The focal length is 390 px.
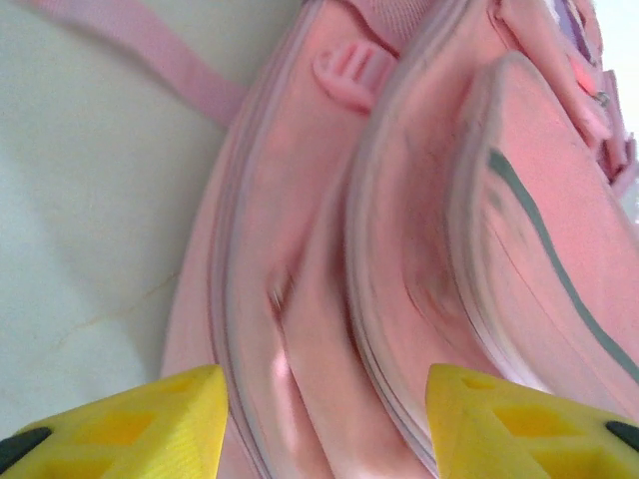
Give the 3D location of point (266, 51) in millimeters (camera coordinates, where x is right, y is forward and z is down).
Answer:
(-32, 232, -112)

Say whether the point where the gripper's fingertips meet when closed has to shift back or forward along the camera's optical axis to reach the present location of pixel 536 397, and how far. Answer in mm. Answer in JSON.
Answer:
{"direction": "back", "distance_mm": 22}

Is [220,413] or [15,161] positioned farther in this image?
[15,161]

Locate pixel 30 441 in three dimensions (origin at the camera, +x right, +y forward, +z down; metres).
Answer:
(-0.045, 0.061, 0.032)

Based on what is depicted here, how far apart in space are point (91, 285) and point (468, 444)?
0.546 ft

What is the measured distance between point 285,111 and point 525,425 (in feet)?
0.46

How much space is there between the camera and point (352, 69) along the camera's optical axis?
17.7 centimetres

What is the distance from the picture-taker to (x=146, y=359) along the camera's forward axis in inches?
7.26

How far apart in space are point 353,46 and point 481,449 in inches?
6.80

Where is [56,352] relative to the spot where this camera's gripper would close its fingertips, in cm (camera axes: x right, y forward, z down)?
(-11.3, 7.1, 1.3)

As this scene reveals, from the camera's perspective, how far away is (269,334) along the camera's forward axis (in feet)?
0.46

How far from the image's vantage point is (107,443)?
2.56 inches

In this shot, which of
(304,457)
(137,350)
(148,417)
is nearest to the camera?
(148,417)

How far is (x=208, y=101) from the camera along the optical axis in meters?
0.21

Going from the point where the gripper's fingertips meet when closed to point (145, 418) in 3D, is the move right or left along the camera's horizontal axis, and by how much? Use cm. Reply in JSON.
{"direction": "left", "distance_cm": 3.3}

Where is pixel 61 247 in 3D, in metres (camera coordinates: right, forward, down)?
(-0.112, 0.168, 0.004)

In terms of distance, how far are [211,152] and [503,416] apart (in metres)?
0.18

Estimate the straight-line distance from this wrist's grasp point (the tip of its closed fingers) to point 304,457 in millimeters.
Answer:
63

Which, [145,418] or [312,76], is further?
[312,76]

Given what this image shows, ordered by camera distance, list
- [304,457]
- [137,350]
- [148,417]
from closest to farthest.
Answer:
[148,417]
[304,457]
[137,350]

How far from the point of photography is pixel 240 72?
222 mm

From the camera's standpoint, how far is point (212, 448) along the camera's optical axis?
0.08m

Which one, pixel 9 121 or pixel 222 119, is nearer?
pixel 9 121

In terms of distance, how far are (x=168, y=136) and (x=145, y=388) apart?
0.15 m

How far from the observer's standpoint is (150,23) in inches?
7.69

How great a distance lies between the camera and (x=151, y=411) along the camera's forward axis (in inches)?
2.79

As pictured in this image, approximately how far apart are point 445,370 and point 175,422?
5.5 centimetres
